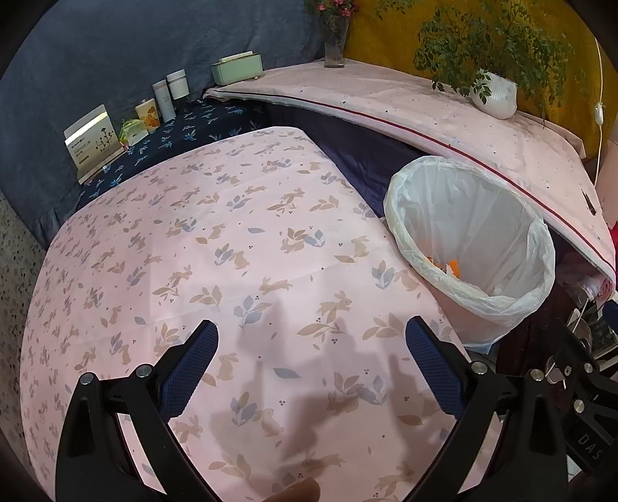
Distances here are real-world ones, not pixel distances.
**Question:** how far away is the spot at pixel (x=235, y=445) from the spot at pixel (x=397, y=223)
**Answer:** It comes to 24.6 centimeters.

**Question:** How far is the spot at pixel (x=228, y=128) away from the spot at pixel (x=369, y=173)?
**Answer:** Somewhere around 48.9 centimeters.

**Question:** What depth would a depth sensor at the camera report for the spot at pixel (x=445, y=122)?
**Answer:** It's about 36.8 centimeters away.

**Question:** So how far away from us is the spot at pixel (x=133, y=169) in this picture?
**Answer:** 51.0 centimeters, roughly.

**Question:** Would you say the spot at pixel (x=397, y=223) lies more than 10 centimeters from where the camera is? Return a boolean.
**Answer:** True

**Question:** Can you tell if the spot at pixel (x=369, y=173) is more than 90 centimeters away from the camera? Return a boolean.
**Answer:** False

